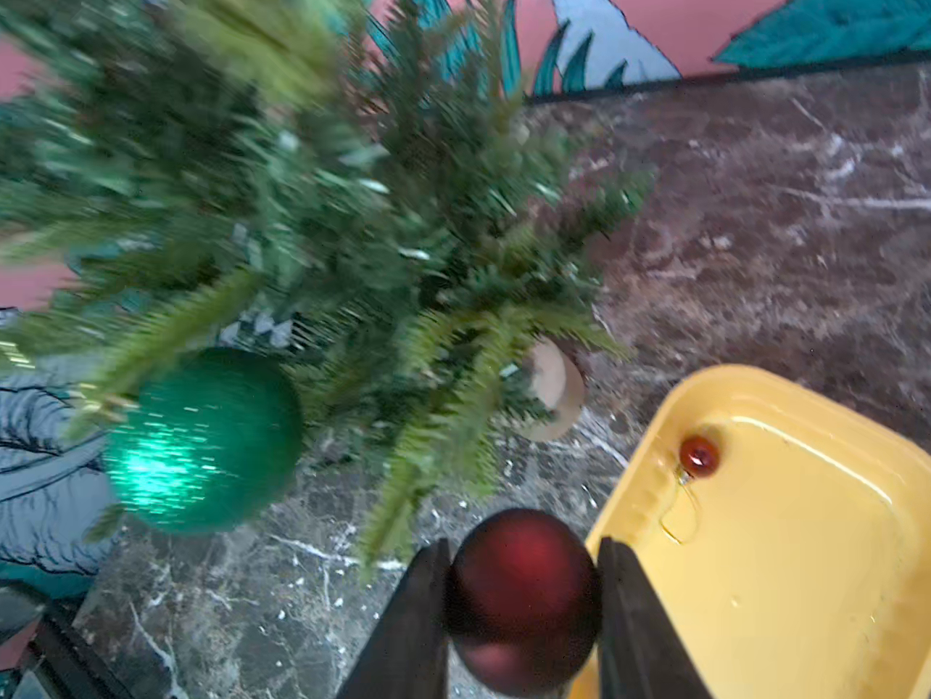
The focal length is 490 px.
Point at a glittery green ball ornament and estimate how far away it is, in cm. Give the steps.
Location: (200, 456)
Edge pixels: (163, 374), (252, 515)
Size in pixels = √((252 - 163)² + (515 - 374)²) = 167 px
Physical size ≈ 4.9 cm
Depth = focal length × physical size / size in pixels = 490 × 4.9 / 167 = 14.4 cm
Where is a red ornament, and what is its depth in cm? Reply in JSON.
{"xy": [524, 577], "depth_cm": 8.2}
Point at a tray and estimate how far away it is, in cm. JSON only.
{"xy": [814, 580], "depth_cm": 30.7}
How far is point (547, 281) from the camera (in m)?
0.22
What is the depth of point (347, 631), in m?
0.43
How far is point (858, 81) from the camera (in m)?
0.43
